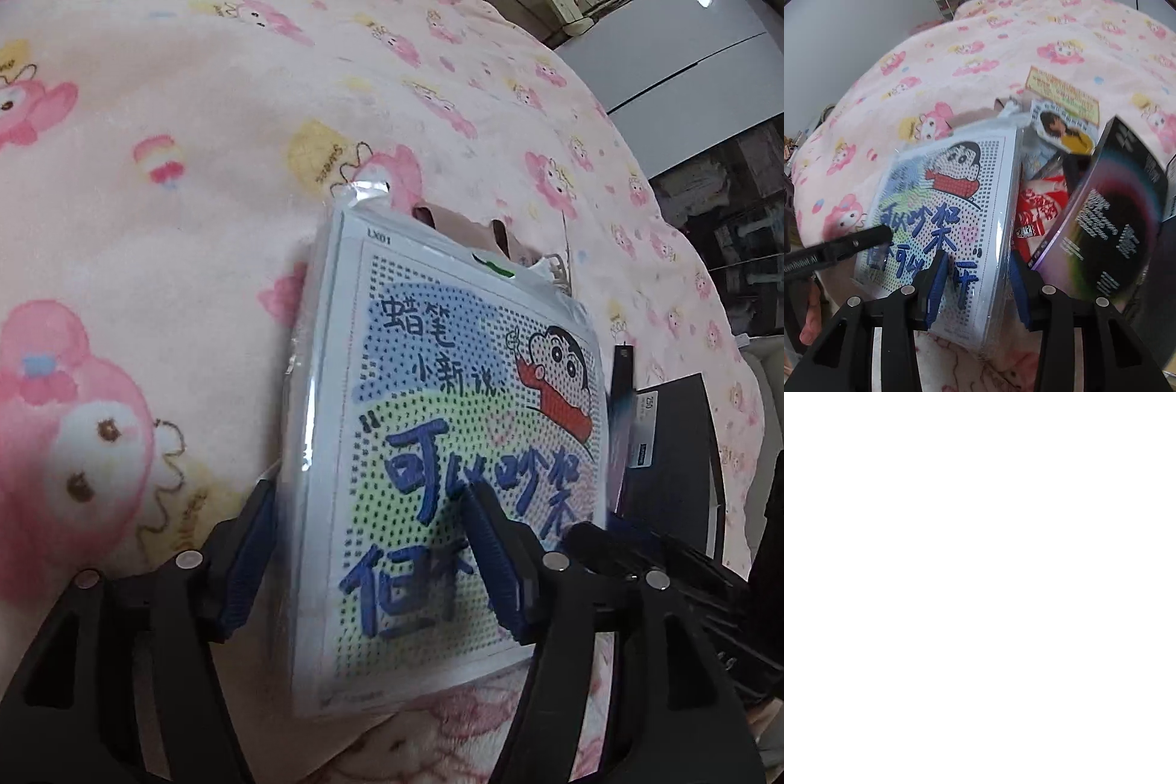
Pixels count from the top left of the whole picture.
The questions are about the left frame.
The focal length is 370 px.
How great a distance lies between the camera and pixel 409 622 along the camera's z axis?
0.10 m

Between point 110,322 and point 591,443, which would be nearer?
point 110,322

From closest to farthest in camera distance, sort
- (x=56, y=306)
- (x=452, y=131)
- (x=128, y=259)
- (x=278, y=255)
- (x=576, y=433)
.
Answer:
(x=56, y=306), (x=128, y=259), (x=278, y=255), (x=576, y=433), (x=452, y=131)

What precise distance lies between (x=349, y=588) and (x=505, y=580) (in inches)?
1.70

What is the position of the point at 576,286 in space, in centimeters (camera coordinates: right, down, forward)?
(18.8, -10.5, 33.0)

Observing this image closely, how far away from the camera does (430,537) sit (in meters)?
0.11

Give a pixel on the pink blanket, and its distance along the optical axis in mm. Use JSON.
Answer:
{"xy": [130, 212], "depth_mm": 99}

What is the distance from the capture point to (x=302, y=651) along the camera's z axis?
82 mm

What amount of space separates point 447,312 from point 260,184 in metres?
0.10

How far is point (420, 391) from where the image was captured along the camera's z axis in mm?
119

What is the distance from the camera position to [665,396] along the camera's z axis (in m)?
0.31

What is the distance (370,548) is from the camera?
100 mm

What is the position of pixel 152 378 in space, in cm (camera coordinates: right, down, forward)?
(-7.3, -0.4, 9.6)

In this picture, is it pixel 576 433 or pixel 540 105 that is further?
pixel 540 105

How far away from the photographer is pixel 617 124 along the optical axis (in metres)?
1.15

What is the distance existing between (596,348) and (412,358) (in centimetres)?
13.4

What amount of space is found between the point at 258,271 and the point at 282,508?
0.09 metres

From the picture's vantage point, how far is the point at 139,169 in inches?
3.94
